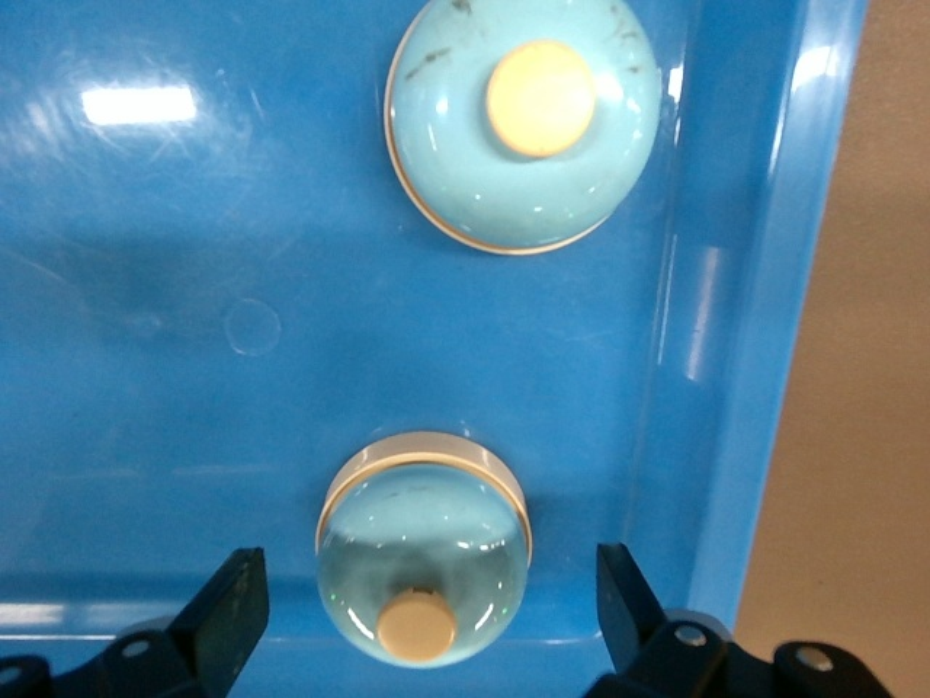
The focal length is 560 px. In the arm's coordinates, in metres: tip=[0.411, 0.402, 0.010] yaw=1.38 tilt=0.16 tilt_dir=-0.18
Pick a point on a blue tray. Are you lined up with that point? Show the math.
Blue tray: pixel (234, 306)
Where the gripper would land: (431, 556)
Offset right in the image ≈ -0.053 m
Offset up in the image ≈ 0.073 m
Image right, in the arm's axes = (cos(yaw), sin(yaw)) = (cos(1.38), sin(1.38)) = (0.190, 0.982)
Image up, in the arm's axes = (-sin(yaw), cos(yaw)) = (-0.982, 0.190)
Move = offset right × image right + offset up × image up = -0.053 × (0.190, 0.982) + 0.073 × (-0.982, 0.190) = (-0.082, -0.038) m
New position = tip + move = (0.411, 0.402) + (-0.082, -0.038) = (0.329, 0.364) m
Distance to move = √((-0.082)² + (-0.038)²) = 0.090 m
Lined up (within 0.02 m)? 0.090 ≥ 0.02, so no
